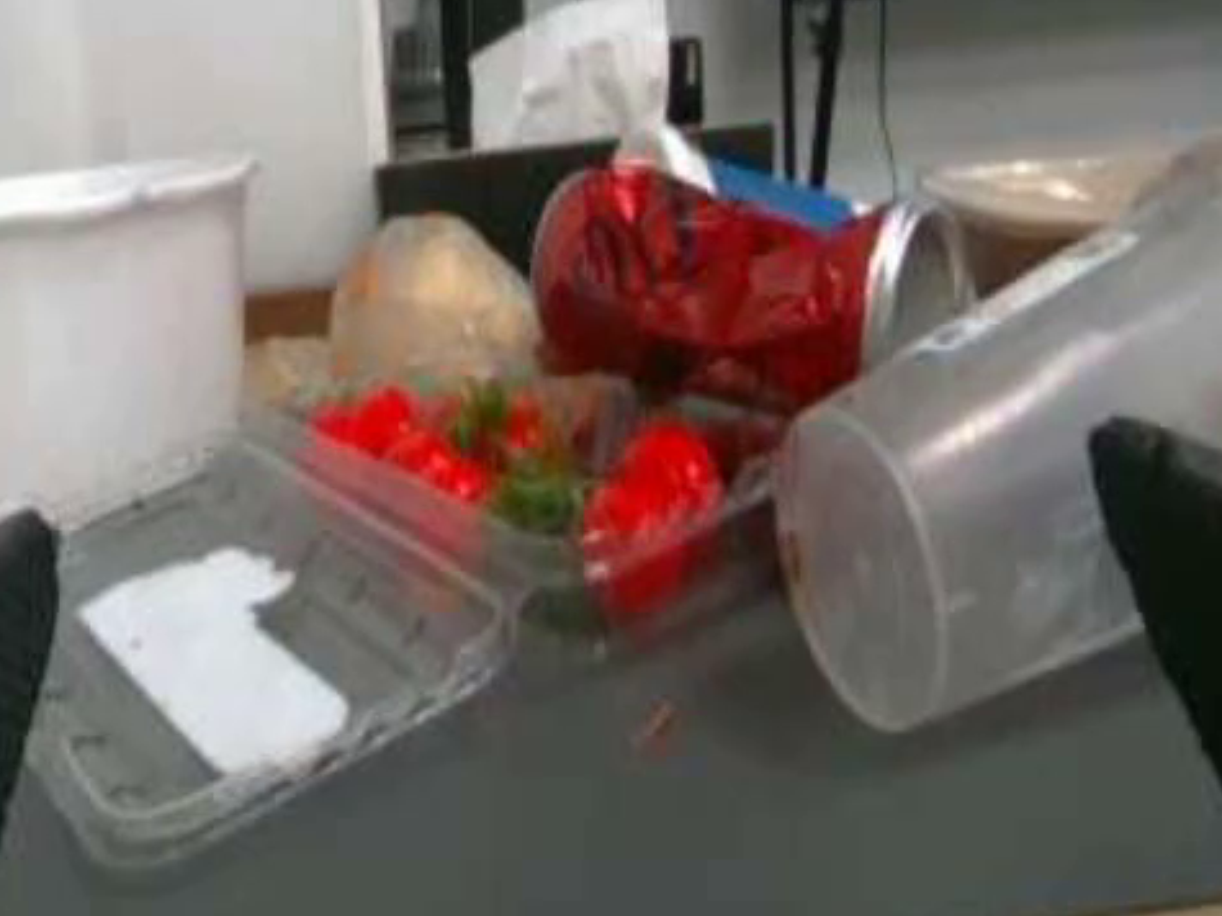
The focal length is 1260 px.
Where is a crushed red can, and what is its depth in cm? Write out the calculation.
Position in the image: (680, 286)
Endpoints: (733, 401), (761, 202)
Size in the image = √((761 − 733)² + (401 − 202)²) = 201 px
True size ≈ 6.3 cm
Distance = focal length × true size ÷ size in the image = 1260 × 6.3 ÷ 201 = 39.5 cm
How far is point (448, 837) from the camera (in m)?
0.256
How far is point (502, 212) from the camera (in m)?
0.699
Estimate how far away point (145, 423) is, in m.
0.461
